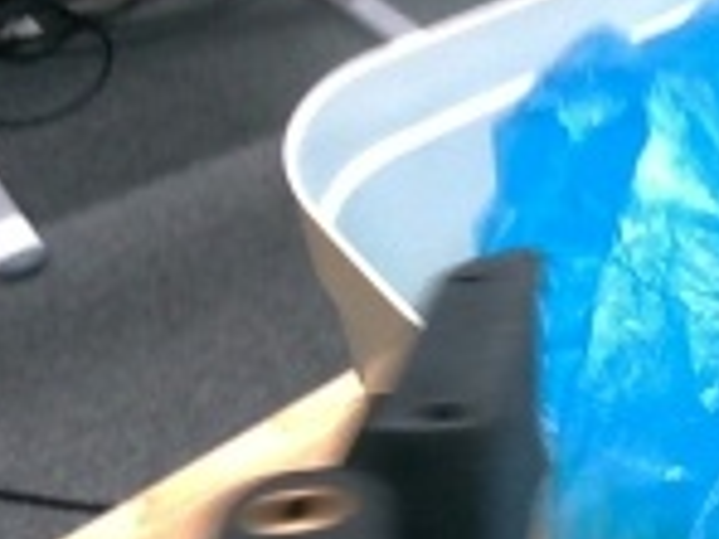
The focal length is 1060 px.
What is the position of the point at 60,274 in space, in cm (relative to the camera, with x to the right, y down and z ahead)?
(-39.4, 0.7, 159.0)

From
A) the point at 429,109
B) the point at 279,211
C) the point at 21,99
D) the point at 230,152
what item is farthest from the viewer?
the point at 21,99

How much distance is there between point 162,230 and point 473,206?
1.42 meters

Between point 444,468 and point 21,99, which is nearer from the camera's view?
point 444,468

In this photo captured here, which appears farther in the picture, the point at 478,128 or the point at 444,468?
the point at 478,128

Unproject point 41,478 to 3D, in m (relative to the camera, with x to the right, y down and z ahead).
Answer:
(-0.352, 0.241, 1.334)

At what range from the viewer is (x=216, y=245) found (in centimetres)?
159.8

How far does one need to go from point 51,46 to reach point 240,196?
0.58 meters

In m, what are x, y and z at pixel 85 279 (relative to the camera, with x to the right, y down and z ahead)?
(-0.360, 0.014, 1.578)

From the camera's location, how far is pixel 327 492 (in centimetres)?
7.4

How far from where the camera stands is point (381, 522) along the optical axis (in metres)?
0.07

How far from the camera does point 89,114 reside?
6.157ft

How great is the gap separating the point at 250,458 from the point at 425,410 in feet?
1.50

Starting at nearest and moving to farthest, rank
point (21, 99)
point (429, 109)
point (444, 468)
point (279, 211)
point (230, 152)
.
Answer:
point (444, 468) < point (429, 109) < point (279, 211) < point (230, 152) < point (21, 99)

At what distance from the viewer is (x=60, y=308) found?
1540 millimetres

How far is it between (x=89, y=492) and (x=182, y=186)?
0.55m

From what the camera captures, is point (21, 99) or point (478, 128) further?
point (21, 99)

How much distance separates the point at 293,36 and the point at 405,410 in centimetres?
197.7

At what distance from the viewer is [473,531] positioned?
0.254 feet

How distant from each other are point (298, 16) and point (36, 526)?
1106 mm

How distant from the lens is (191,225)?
5.362 ft

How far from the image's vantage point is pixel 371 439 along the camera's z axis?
3.07 inches

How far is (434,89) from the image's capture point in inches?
9.20
